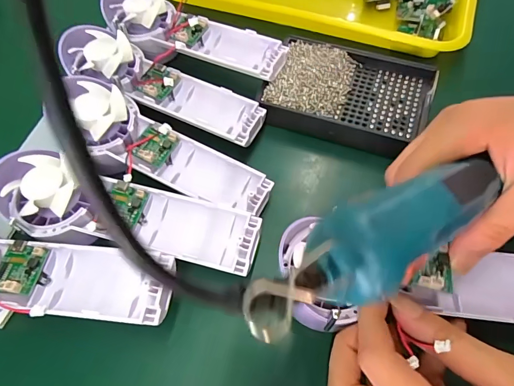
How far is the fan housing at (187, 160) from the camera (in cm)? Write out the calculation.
Endpoints: (65, 83), (265, 203)
Real size ≈ 17.6 cm
Apparent size = √((265 - 65)² + (203 - 83)²) = 233 px
Focal length ≈ 370 px
Depth = focal length × real size / apparent size = 370 × 17.6 / 233 = 27.9 cm
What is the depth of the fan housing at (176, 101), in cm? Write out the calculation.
Endpoints: (59, 38), (263, 122)
Real size ≈ 17.8 cm
Apparent size = √((263 - 59)² + (122 - 38)²) = 221 px
Depth = focal length × real size / apparent size = 370 × 17.8 / 221 = 29.8 cm
